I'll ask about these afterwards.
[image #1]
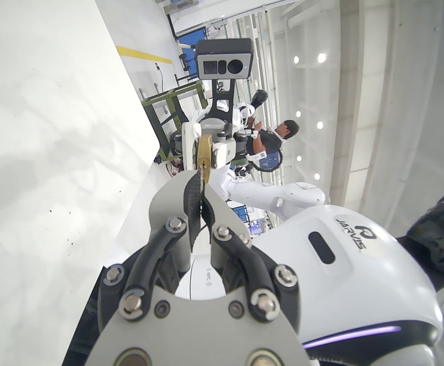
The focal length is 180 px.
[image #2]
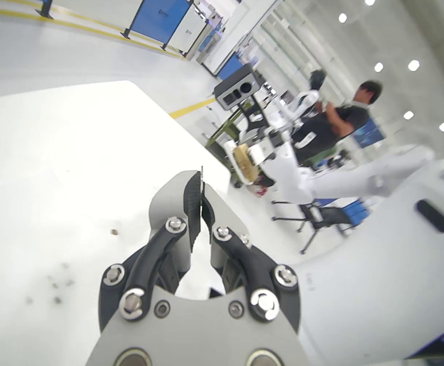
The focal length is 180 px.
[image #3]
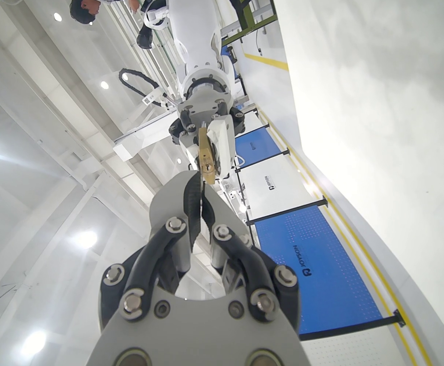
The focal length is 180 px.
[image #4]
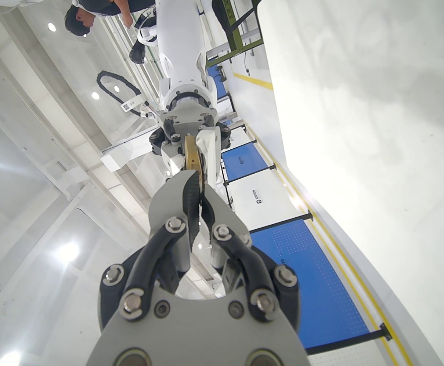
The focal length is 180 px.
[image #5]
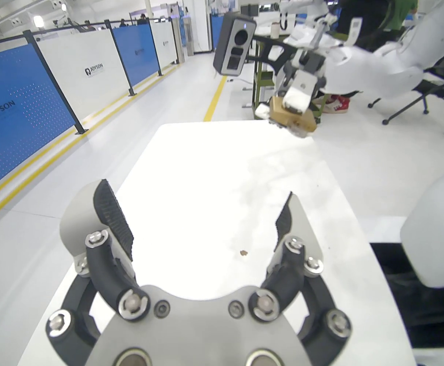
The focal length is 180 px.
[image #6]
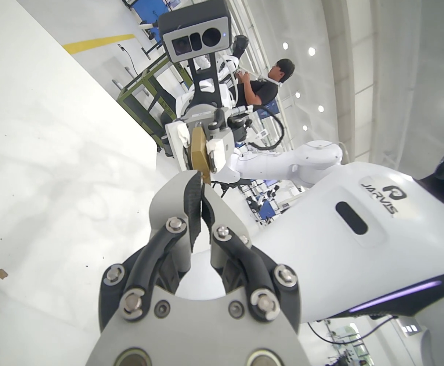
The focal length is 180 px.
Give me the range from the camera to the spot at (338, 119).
5.07 meters
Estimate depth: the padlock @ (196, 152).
0.13 meters
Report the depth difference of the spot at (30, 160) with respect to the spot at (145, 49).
-3.48 meters
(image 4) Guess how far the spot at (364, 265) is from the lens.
1.62 meters
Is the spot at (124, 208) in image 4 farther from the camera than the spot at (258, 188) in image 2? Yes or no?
Yes
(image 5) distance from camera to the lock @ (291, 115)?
0.17 meters
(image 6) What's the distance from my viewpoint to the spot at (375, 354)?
3.39 meters
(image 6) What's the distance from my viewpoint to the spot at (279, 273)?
0.08 meters
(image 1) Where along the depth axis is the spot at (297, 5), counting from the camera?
4.09 meters
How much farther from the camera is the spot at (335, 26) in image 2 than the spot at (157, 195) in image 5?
3.73 meters
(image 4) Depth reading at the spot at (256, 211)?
2.98 meters
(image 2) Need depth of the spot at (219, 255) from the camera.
0.09 meters
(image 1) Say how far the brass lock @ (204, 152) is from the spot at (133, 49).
2.86 meters
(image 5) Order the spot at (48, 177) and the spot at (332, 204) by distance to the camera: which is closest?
The spot at (332, 204)
